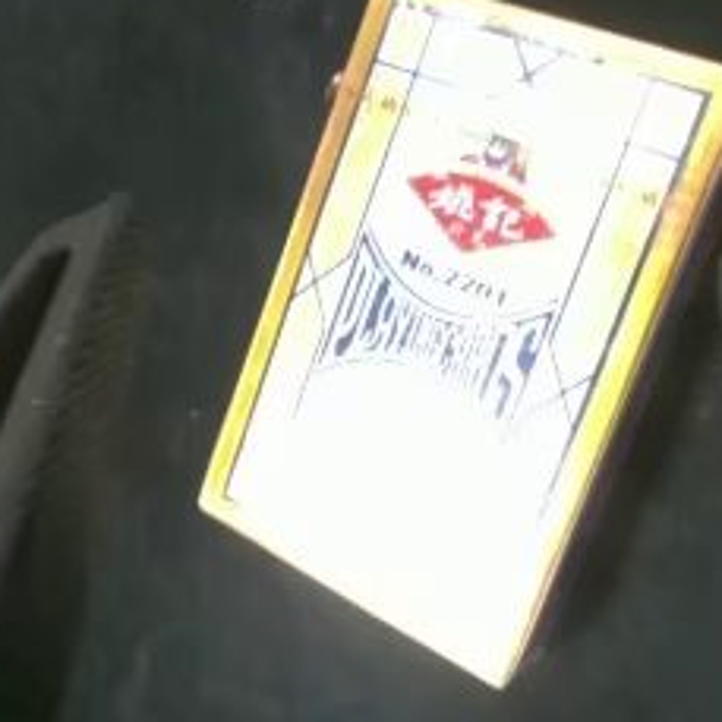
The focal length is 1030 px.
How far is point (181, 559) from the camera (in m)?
0.204
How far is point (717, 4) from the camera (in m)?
0.157
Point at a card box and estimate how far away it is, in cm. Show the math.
Pixel: (477, 370)
Edges: (376, 616), (580, 26)
Size in the image = sqrt((580 - 376)^2 + (616 - 26)^2) = 624 px
True size: about 9.6 cm
Distance from the camera = focal length * true size / size in the image = 1030 * 9.6 / 624 = 15.8 cm
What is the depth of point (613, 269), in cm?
14.6
